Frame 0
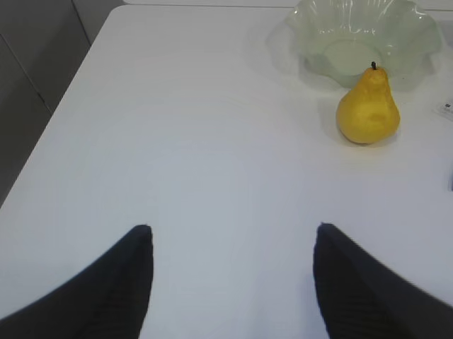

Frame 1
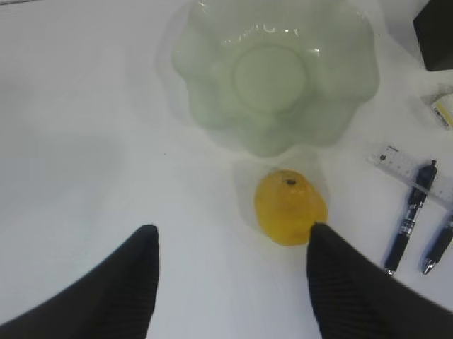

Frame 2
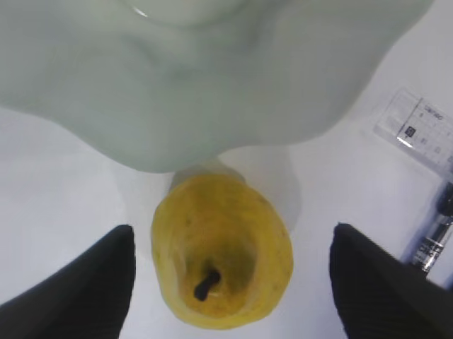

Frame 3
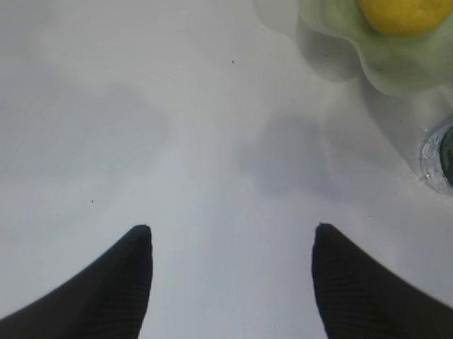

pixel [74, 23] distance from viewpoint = 28.4cm
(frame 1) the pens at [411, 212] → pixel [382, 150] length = 7.3cm
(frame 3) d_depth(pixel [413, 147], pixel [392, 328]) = 21.8cm
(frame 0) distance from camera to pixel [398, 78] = 51.1cm
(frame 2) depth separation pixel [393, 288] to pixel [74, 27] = 9.9cm
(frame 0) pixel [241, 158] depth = 42.9cm
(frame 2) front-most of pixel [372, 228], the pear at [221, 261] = the pear at [221, 261]
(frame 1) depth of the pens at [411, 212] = 37.6cm
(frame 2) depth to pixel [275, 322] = 21.8cm
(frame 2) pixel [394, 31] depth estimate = 19.4cm
